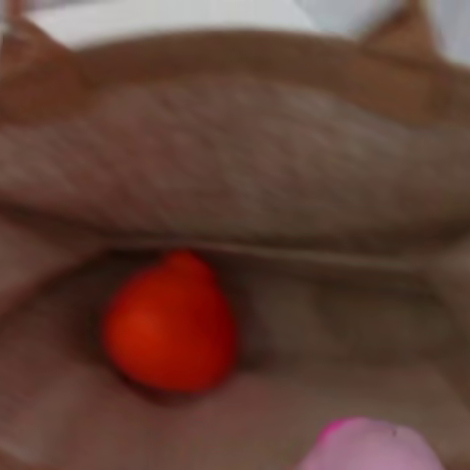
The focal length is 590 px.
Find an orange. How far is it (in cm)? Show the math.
Position in the image: (169, 327)
Edges: (119, 368), (224, 297)
Size in pixels = √((224 - 119)² + (368 - 297)²) = 127 px
Physical size ≈ 8.3 cm
Distance from the camera = focal length × physical size / size in pixels = 590 × 8.3 / 127 = 38.6 cm
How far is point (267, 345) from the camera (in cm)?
42.2
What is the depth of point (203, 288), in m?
0.398
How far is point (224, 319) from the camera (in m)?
0.402
